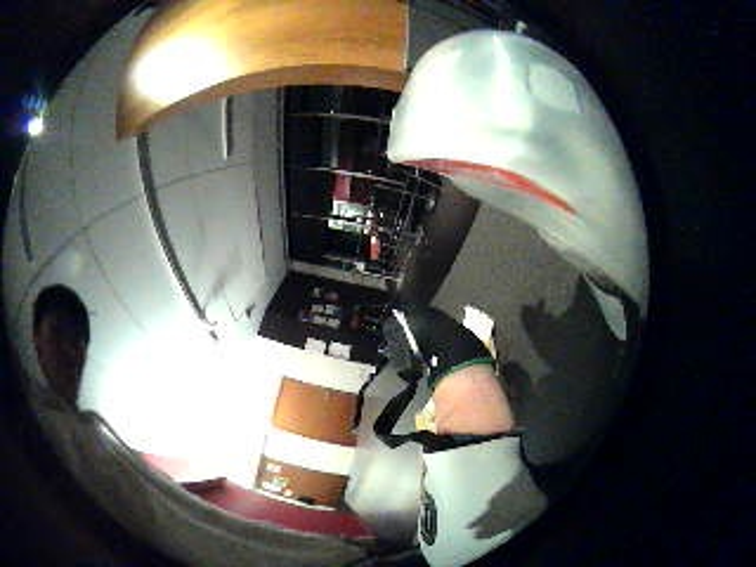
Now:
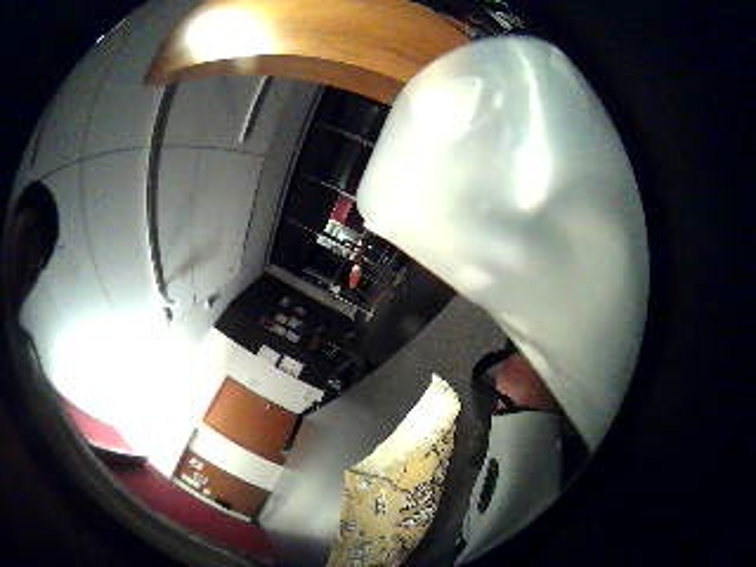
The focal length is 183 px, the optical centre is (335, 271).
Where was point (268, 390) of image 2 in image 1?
[323, 379]
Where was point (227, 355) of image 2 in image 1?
[278, 357]
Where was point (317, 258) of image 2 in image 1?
[334, 242]
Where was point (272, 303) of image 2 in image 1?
[305, 297]
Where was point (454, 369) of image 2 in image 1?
[483, 297]
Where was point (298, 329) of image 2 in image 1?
[337, 314]
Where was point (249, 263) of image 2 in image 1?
[272, 266]
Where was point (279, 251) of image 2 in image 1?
[296, 246]
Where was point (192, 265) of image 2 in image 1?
[221, 285]
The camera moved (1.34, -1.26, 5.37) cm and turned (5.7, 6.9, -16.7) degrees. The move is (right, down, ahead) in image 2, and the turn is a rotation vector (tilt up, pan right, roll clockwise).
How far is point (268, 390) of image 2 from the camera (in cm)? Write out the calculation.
Same point in image 1: (323, 379)
Lens distortion: too large to triangulate
Depth ≈ 287.3 cm
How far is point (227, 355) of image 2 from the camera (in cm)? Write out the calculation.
Same point in image 1: (278, 357)
Lens distortion: too large to triangulate
Depth ≈ 297.0 cm
